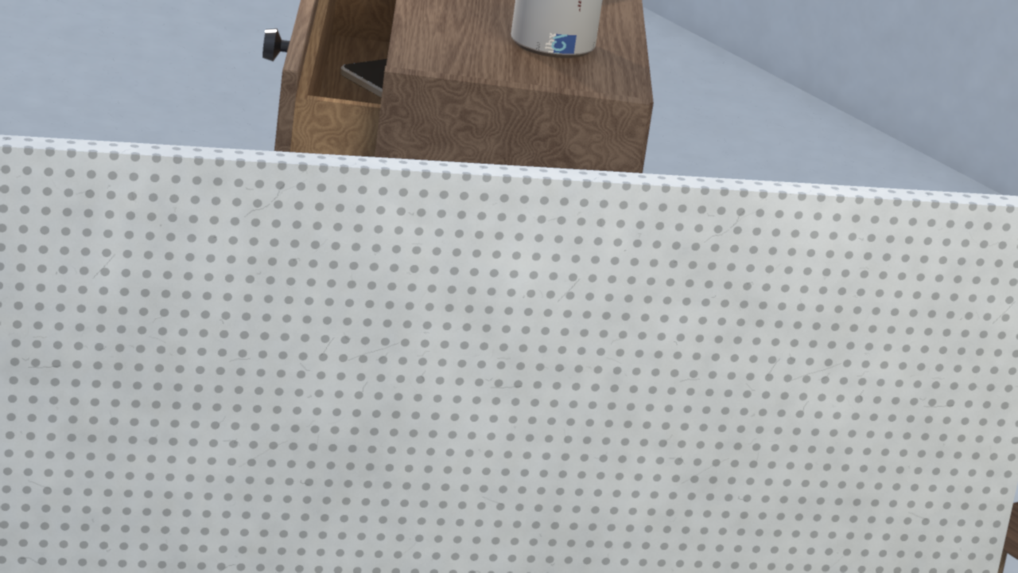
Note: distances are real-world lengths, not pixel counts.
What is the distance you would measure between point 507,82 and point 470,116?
0.037 meters

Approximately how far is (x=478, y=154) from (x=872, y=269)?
0.355m

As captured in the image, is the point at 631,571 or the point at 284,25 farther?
the point at 284,25

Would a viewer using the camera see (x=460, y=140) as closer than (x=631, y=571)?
No

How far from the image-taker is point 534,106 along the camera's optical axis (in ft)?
6.837

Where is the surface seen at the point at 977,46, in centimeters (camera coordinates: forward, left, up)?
(576.3, -95.8, 49.1)

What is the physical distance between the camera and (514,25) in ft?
7.106

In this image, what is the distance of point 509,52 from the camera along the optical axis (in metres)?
2.153

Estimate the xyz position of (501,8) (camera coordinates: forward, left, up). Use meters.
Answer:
(2.253, 0.006, 0.222)

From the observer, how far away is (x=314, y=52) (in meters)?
2.204

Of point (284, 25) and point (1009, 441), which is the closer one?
point (1009, 441)

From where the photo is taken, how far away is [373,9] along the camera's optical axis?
2522 millimetres

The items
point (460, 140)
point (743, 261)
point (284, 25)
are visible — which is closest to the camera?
point (743, 261)

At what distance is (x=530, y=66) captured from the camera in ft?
6.988

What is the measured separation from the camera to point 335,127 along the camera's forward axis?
2.114 metres

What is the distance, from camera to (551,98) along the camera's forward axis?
2081mm

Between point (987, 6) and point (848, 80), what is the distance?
455 mm

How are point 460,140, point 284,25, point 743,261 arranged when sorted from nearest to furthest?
point 743,261
point 460,140
point 284,25

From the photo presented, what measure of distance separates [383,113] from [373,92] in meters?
0.315

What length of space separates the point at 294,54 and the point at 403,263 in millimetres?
360

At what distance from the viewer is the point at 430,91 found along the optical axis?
2.080 meters

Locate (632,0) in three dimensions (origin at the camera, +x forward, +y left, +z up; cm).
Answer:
(231.9, -10.2, 23.5)

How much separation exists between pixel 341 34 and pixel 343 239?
75.2 centimetres
